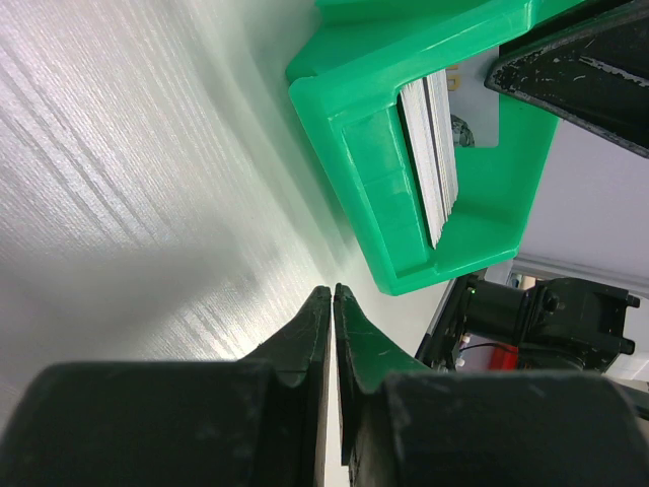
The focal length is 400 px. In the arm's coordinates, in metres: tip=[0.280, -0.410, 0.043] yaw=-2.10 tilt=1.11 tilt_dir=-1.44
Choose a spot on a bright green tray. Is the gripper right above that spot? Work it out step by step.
Bright green tray: pixel (355, 124)
Going straight down, the gripper lands at: (276, 280)
Gap right in the image ≈ -0.006 m, after correcting for the viewing angle (in raw pixels, the point is right of the landing spot)
Gap up in the image ≈ 0.061 m
Image right, in the arm's axes = (cos(yaw), sin(yaw)) = (cos(-2.10), sin(-2.10)) = (-0.505, -0.863)
Image up, in the arm's axes = (-sin(yaw), cos(yaw)) = (0.863, -0.505)
Move = gap right * image right + gap up * image up = -0.006 * (-0.505, -0.863) + 0.061 * (0.863, -0.505) = (0.056, -0.026) m
Goal = tip + move = (0.280, -0.410) + (0.056, -0.026) = (0.336, -0.436) m
Distance to move = sqrt(0.056^2 + (-0.026)^2) = 0.062 m
Lined up (within 0.02 m)? 0.062 >= 0.02, so no
